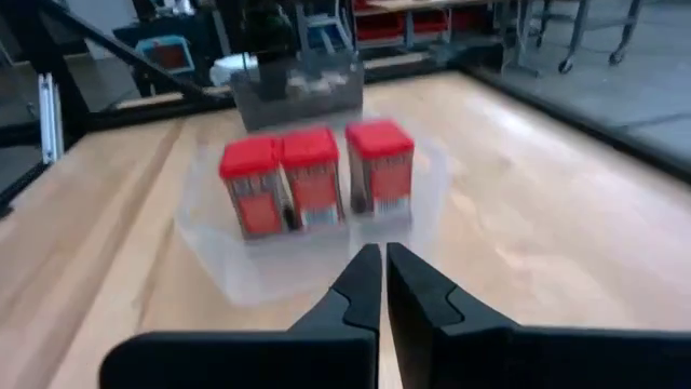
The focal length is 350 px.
The red boxes at (313,177) have a depth from the camera of 275 millimetres.
The point at (139,371) lies at roughly 36 millimetres from the camera.
The 3D distance between the point at (29,156) and the red boxes at (313,177) comes to 599 millimetres.
The camera's distance to the point at (541,75) comes out to 3145 millimetres.
The point at (617,141) has a depth from the camera of 390 millimetres.
